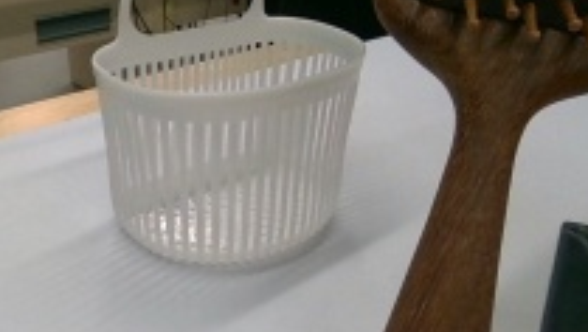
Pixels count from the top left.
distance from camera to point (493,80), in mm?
177 mm
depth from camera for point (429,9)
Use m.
0.177 m
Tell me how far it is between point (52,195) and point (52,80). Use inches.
74.9 in
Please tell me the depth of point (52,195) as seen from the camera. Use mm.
342 mm
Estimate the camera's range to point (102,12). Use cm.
153.5 cm
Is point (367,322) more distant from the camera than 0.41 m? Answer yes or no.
no
